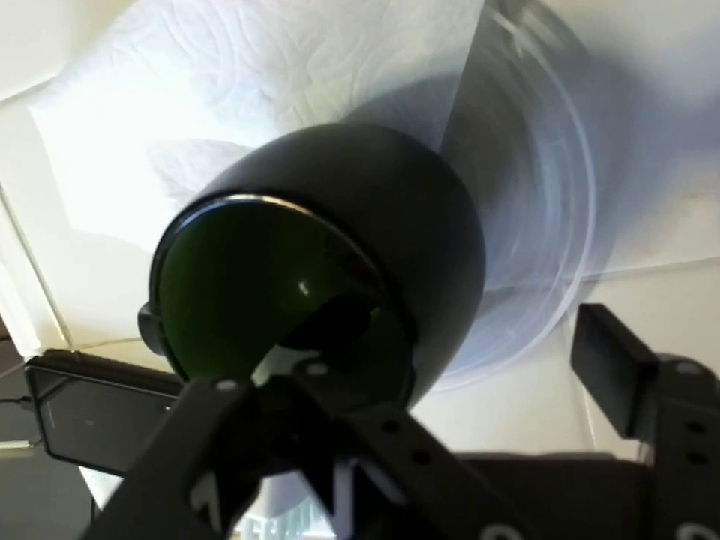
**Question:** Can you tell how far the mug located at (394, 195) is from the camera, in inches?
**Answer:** Around 6.2 in

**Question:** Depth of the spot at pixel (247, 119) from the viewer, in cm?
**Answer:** Around 23.4 cm

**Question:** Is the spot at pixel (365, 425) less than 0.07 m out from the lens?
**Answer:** No

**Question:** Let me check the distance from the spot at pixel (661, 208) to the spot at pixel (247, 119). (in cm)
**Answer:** Around 17.0 cm

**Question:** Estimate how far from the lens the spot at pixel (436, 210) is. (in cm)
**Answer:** Around 16.9 cm

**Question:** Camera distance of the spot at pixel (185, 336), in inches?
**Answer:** Around 7.1 in

